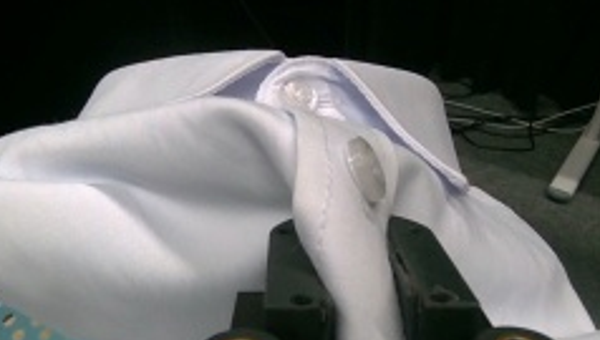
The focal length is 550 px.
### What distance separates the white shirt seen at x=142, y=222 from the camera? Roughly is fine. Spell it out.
Fourteen centimetres

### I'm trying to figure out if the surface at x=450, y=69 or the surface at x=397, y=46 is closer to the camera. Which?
The surface at x=397, y=46

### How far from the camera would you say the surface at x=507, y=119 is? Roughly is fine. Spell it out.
One hundred ninety-seven centimetres

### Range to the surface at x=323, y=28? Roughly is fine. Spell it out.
One hundred fifty-one centimetres

